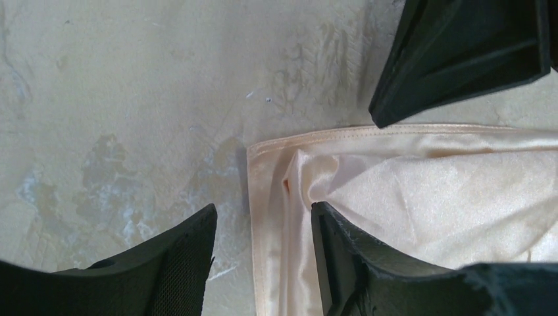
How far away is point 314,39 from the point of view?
0.638 ft

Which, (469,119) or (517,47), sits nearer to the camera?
(517,47)

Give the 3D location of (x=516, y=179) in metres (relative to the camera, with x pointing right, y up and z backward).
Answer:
(0.161, -0.013, -0.193)

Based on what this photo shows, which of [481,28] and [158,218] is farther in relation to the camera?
[158,218]

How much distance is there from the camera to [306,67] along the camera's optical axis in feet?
0.637

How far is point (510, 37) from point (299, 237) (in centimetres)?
15.3

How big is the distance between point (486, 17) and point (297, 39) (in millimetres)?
110

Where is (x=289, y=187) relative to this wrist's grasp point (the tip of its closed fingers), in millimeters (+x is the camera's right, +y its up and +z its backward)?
(12, 7, -43)

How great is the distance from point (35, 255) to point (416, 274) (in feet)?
0.762

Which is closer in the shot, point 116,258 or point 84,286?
point 84,286

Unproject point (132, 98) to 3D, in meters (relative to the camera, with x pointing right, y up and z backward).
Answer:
(-0.101, 0.042, -0.188)

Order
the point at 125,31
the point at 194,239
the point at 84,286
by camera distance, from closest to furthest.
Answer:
1. the point at 84,286
2. the point at 194,239
3. the point at 125,31

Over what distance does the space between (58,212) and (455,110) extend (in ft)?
0.924

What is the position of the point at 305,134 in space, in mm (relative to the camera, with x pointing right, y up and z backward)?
(15, 18, -194)

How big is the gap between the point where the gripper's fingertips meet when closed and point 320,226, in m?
0.028

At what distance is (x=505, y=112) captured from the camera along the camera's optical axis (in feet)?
0.665

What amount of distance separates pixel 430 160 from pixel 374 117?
60mm

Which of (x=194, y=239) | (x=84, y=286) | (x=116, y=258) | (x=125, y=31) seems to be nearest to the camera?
(x=84, y=286)

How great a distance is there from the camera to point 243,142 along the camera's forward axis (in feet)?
0.631

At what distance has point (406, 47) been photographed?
0.133 meters

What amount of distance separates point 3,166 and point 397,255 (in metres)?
0.240

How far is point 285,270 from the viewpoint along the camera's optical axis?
0.194 metres

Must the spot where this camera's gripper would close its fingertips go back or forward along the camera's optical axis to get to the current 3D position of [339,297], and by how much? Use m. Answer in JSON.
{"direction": "back", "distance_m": 0.051}

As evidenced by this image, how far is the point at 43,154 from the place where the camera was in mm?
185

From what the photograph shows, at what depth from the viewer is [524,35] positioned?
0.385 ft

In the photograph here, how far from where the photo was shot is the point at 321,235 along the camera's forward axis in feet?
0.461

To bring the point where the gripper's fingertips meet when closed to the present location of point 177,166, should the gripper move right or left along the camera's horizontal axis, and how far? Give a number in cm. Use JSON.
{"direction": "left", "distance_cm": 6.3}
